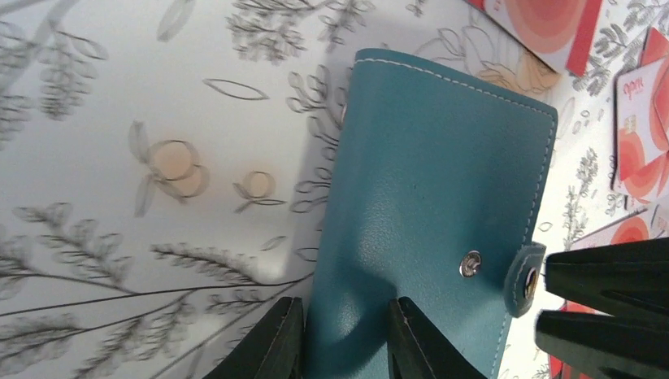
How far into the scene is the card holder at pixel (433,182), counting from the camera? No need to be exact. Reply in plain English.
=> About 4 inches from the camera.
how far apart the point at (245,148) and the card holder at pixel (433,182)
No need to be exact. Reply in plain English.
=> Close to 2 inches.
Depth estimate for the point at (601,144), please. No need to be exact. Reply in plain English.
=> 7 inches or so.
